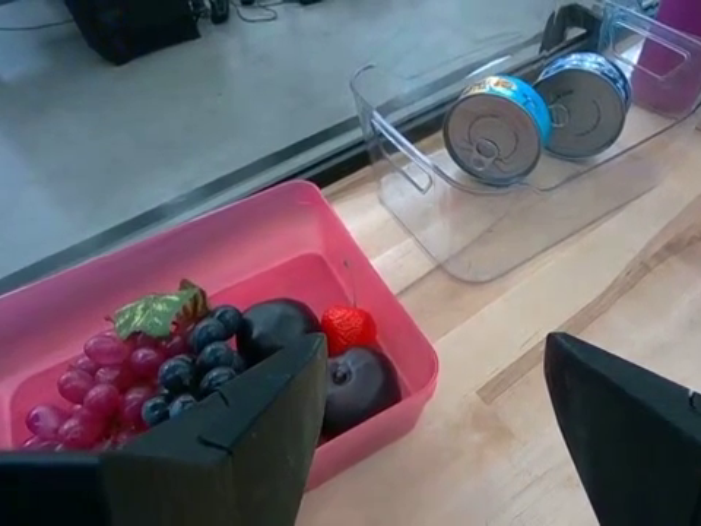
(1) is the point at column 2, row 103 more distant from the lens than the point at column 595, row 325
Return JSON.
Solution: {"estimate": true}
(2) Distance between the point at column 116, row 402 and the point at column 631, row 314 please
Answer in cm. Roughly is fine. Return JSON.
Solution: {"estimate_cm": 34}
(3) Which is the more distant of the point at column 37, row 41 and the point at column 631, row 314? Return JSON.
Solution: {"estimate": "point at column 37, row 41"}
(4) the point at column 116, row 402 further than 12 cm from cam
Return JSON.
Solution: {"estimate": true}
(5) closer to camera: the point at column 40, row 202 or the point at column 333, row 197? Return JSON.
Solution: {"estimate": "point at column 333, row 197"}
(6) What distance separates the point at column 2, row 103 from the point at column 333, row 197 in cm? Roughly is fine. Return JSON.
Solution: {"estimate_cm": 252}
(7) Taking depth into account, what's the distance between the point at column 595, row 325 and the point at column 37, row 41 in cm? Roughly is fine. Return JSON.
Solution: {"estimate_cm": 316}
